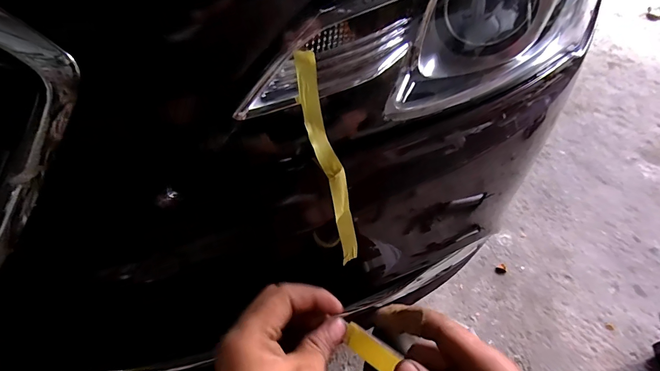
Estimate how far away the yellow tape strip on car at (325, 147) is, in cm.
28.7
